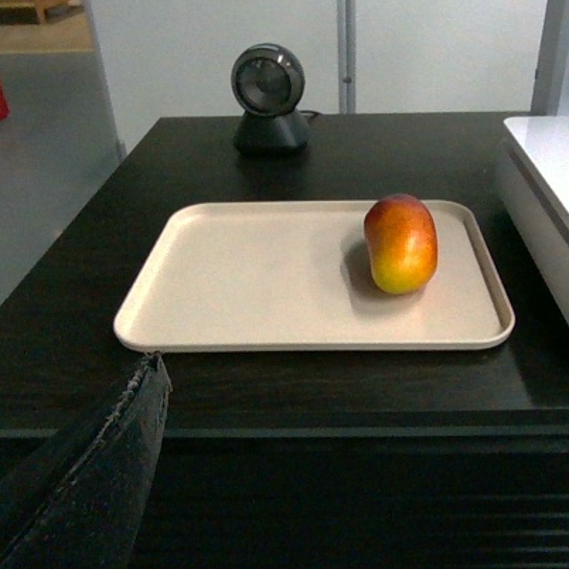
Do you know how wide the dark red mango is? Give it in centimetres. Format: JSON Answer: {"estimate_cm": 5.8}
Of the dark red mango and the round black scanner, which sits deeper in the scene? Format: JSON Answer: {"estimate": "round black scanner"}
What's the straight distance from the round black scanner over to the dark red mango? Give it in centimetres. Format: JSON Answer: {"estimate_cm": 35.3}
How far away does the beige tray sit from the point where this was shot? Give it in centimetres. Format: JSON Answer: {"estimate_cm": 48.2}
